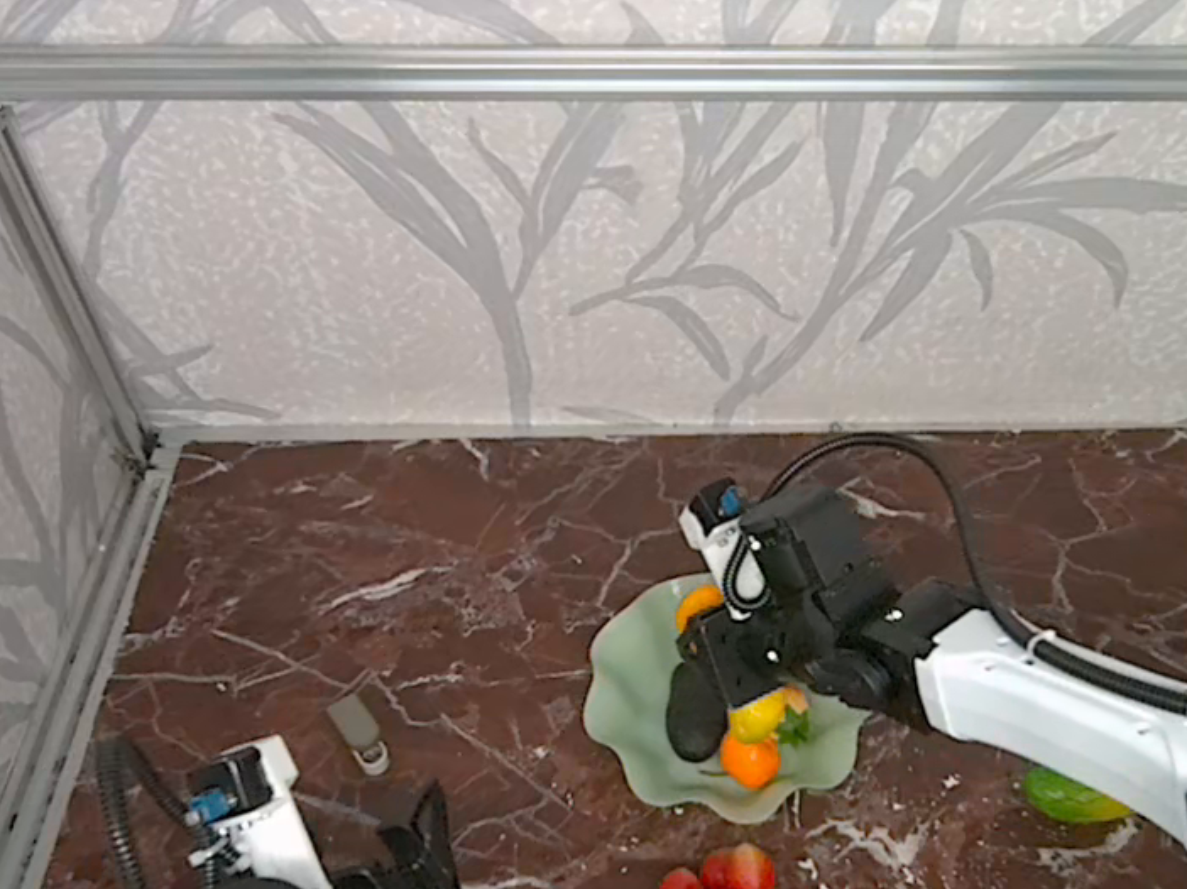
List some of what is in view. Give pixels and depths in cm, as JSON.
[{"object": "small grey block", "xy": [359, 729], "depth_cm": 98.6}]
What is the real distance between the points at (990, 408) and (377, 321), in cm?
61.4
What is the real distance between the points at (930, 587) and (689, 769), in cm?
33.7
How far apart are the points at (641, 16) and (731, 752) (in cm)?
56.9
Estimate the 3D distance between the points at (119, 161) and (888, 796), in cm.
82.0
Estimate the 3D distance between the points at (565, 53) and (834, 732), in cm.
57.1
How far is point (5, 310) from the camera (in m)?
1.061
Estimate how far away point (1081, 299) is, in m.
1.173
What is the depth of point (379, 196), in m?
1.068
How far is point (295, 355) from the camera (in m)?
1.202
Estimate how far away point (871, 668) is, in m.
0.690
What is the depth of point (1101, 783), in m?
0.596
